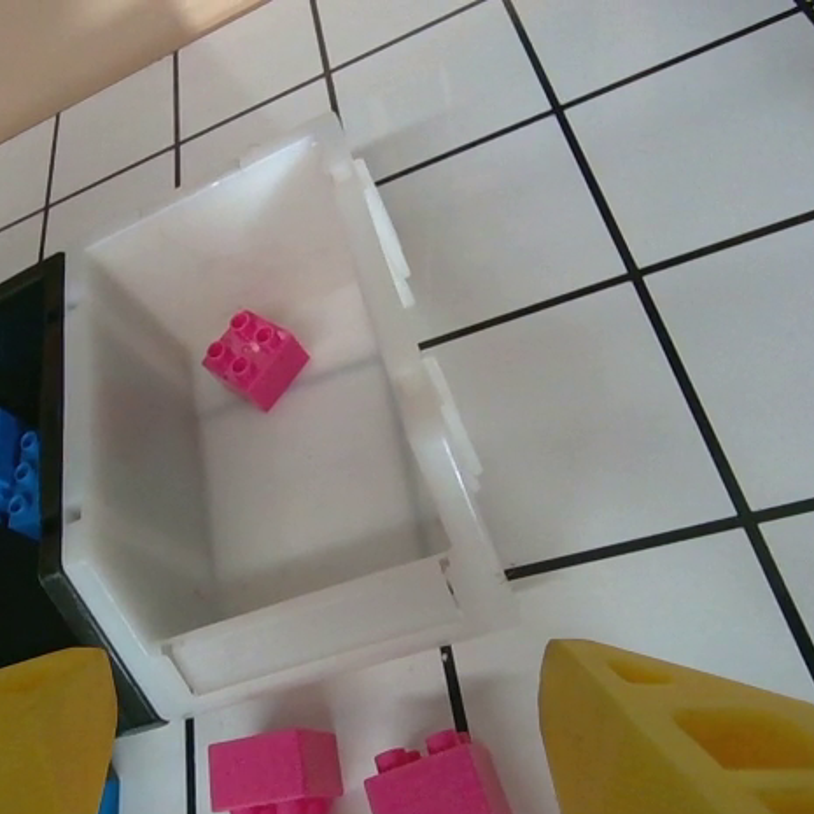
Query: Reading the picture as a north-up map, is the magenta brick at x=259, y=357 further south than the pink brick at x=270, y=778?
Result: no
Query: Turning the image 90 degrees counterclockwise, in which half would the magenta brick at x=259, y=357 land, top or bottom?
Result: bottom
